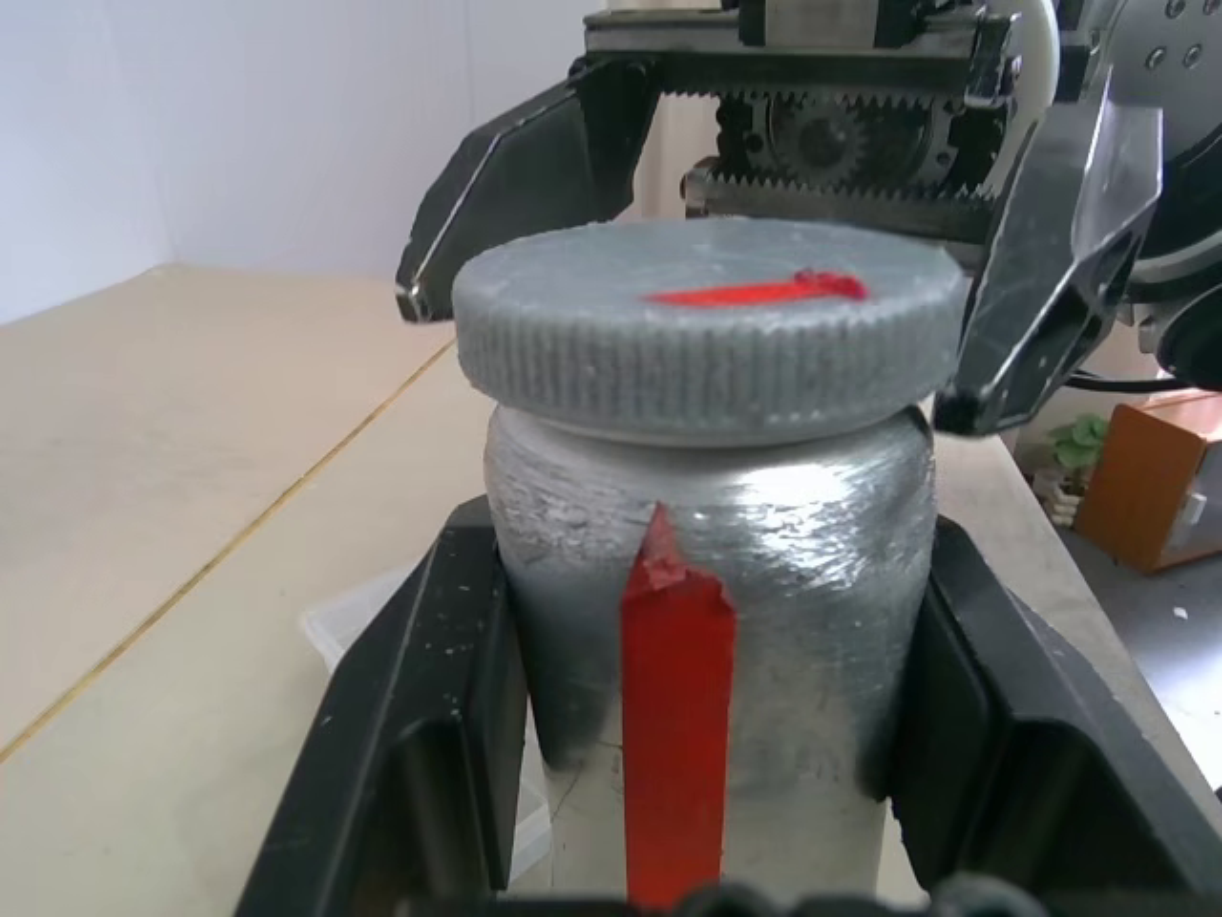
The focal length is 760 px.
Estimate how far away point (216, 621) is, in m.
0.298
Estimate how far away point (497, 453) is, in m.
0.069
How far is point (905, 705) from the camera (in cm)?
7.4
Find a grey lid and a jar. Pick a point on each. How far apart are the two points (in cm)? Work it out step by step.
Grey lid: pixel (566, 339), depth ≈ 5.7 cm
Jar: pixel (694, 405), depth ≈ 5.5 cm
Offset in the image plane ≈ 1.1 cm
Depth offset = 5.7 - 5.5 = 0.2 cm
Straight-line distance = √(offset in the image plane² + depth offset²) = √(1.1² + 0.2²) = 1.1 cm
